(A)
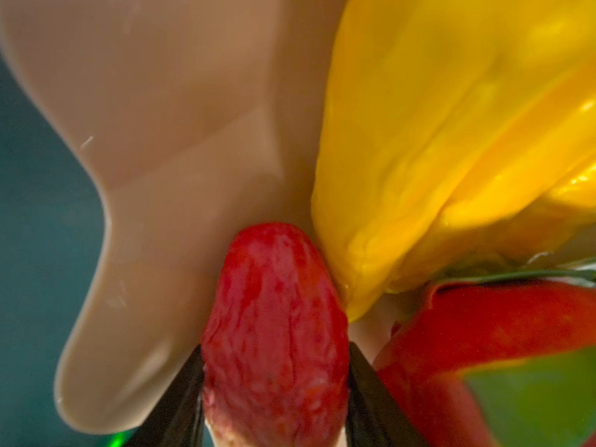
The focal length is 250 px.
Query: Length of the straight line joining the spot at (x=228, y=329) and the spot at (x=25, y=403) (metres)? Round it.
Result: approximately 0.22 m
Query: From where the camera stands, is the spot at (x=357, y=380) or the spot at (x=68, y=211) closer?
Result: the spot at (x=357, y=380)
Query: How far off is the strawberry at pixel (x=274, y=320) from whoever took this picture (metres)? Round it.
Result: approximately 0.07 m
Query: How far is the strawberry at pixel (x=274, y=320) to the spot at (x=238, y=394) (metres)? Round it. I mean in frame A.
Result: approximately 0.02 m
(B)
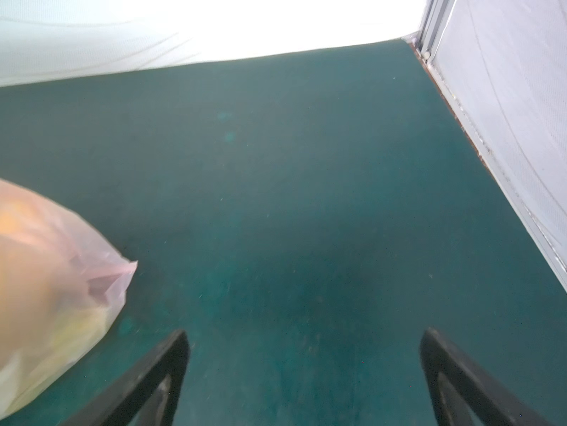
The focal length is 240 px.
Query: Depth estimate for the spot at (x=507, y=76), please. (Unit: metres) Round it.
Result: approximately 0.27 m
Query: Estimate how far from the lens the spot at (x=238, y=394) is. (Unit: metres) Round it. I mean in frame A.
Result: approximately 0.07 m
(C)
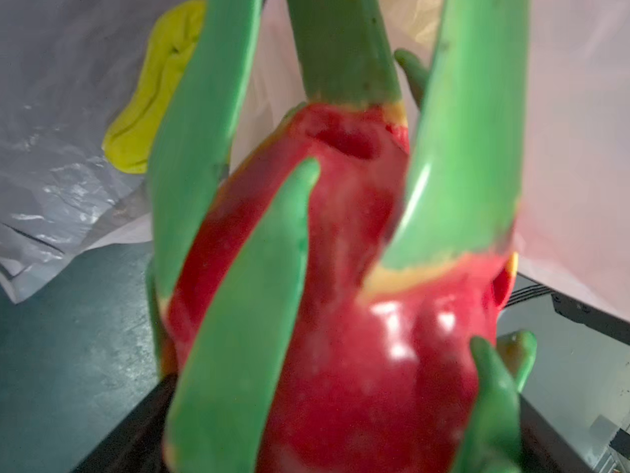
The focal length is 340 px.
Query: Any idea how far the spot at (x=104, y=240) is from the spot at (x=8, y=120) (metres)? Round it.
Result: approximately 0.06 m
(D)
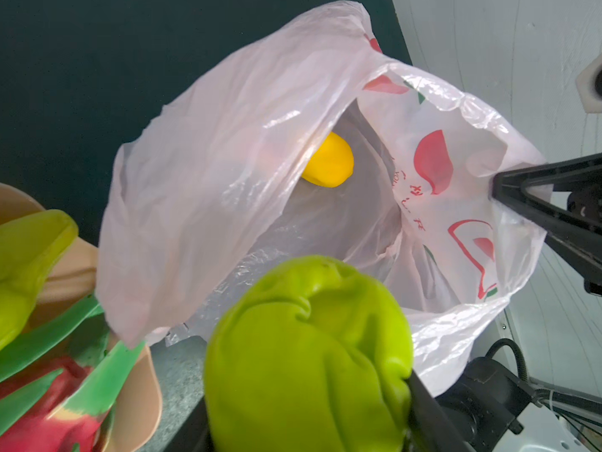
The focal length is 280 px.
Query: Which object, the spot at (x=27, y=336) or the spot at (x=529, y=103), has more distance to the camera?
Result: the spot at (x=529, y=103)
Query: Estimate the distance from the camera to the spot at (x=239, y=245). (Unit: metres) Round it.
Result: approximately 0.13 m
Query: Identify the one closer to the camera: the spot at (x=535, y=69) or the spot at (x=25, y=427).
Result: the spot at (x=25, y=427)
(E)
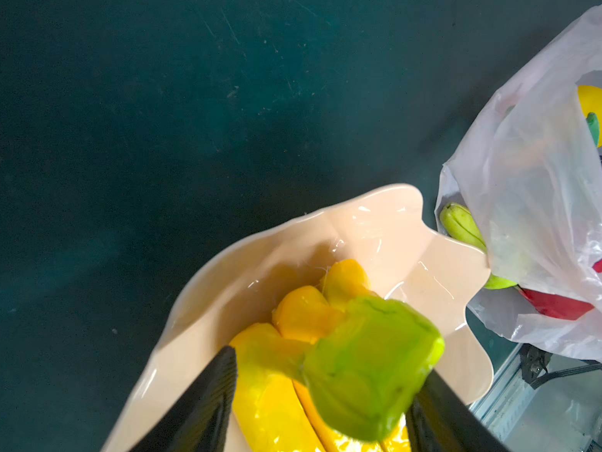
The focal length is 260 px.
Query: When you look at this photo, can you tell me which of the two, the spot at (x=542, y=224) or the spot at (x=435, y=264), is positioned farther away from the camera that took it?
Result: the spot at (x=435, y=264)
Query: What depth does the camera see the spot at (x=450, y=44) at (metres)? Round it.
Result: approximately 0.21 m
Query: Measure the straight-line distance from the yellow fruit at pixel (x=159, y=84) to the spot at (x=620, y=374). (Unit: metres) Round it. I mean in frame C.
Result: approximately 0.61 m
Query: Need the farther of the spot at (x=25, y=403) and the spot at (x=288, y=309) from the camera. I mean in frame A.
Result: the spot at (x=25, y=403)
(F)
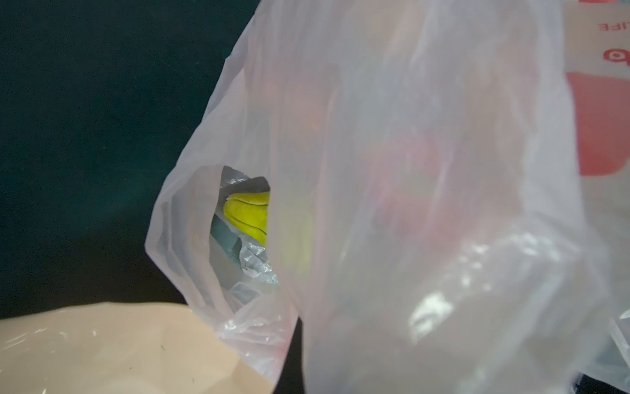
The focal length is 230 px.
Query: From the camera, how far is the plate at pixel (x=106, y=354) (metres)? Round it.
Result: approximately 0.17 m
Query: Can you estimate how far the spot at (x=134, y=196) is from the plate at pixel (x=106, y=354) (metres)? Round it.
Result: approximately 0.11 m
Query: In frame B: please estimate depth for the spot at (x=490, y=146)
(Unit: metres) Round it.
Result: approximately 0.29 m
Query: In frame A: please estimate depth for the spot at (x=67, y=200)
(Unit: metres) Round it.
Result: approximately 0.10 m
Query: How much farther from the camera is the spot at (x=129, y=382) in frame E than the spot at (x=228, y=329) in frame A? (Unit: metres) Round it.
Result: 0.08 m
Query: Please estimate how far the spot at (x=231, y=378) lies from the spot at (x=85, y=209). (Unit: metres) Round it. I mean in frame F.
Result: approximately 0.17 m
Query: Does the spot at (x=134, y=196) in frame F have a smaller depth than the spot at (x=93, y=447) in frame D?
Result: yes
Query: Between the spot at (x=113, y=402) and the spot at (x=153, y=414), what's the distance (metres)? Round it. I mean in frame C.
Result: approximately 0.15 m
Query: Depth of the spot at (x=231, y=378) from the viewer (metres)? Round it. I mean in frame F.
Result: approximately 0.20 m
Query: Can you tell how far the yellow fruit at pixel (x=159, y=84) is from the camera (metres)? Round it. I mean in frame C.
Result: approximately 0.13 m
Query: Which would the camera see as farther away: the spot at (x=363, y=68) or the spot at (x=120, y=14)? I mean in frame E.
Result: the spot at (x=363, y=68)
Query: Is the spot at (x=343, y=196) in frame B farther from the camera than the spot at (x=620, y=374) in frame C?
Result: no
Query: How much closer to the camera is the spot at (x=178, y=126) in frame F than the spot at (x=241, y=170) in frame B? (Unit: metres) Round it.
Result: 0.12 m
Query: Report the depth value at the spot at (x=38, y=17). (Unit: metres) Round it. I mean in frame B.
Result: approximately 0.36 m
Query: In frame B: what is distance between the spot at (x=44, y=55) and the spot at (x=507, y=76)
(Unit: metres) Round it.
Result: approximately 0.68 m
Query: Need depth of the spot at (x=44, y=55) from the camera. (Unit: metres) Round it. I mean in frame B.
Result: approximately 0.41 m
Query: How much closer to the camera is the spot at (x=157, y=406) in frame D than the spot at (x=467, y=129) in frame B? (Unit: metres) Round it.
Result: 0.09 m
